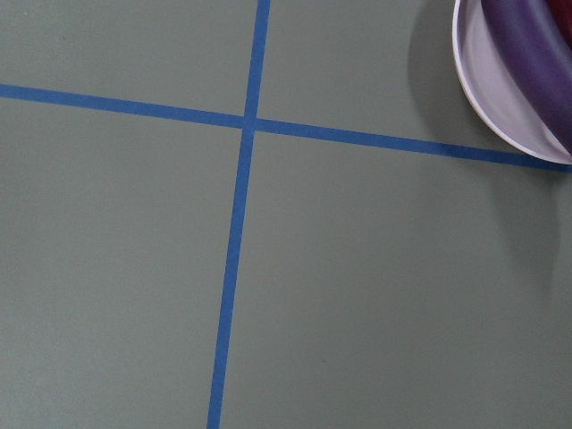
Need depth of the spot at pixel 36,208 from the camera. In centimetres, please. No need to be exact. Number only.
33
What depth does the camera see the spot at pixel 441,32 at? In centimetres, please. No need to be exact. Number only.
34
How far is the spot at pixel 36,208 to the spot at pixel 281,367? In centimetres, please. No need to be exact. Number only.
23
Quick check: how far is the spot at pixel 3,315 from the spot at pixel 437,165? In centimetres, please. No need to be exact. Number only.
37
Quick check: how far is the spot at pixel 511,415 from the spot at pixel 441,32? In centimetres, please. No need to be exact. Number only.
32
